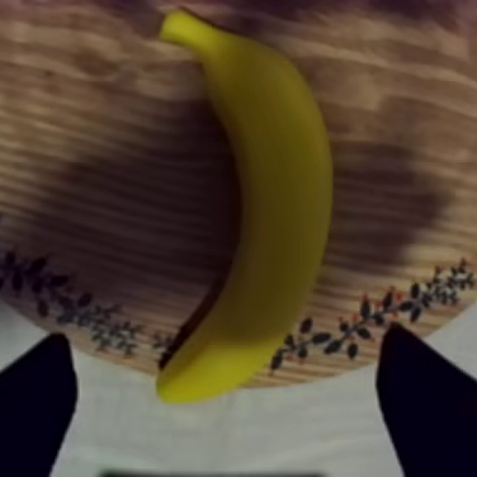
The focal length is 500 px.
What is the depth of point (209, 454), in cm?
24.5
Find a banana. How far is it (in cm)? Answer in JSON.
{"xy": [269, 203], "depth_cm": 15.8}
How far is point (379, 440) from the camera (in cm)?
25.7
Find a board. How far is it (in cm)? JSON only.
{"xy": [60, 165], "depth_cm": 17.7}
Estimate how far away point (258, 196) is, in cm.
15.9
